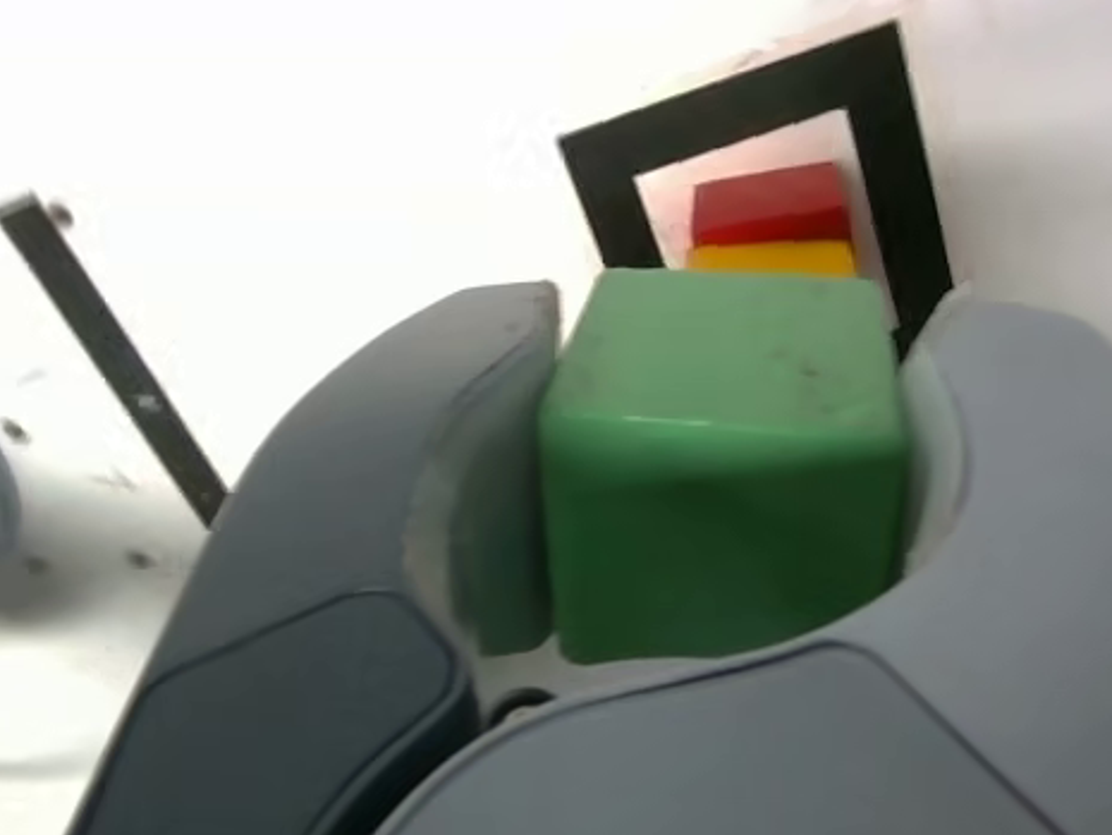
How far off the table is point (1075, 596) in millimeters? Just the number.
215
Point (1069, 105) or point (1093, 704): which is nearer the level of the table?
point (1069, 105)
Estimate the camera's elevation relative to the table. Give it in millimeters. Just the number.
268
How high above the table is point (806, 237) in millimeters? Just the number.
38
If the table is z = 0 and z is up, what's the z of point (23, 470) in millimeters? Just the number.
0
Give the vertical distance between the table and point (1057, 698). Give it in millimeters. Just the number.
224
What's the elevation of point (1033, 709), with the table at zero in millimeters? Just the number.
225
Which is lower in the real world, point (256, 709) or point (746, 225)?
point (746, 225)
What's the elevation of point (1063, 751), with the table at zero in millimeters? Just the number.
227
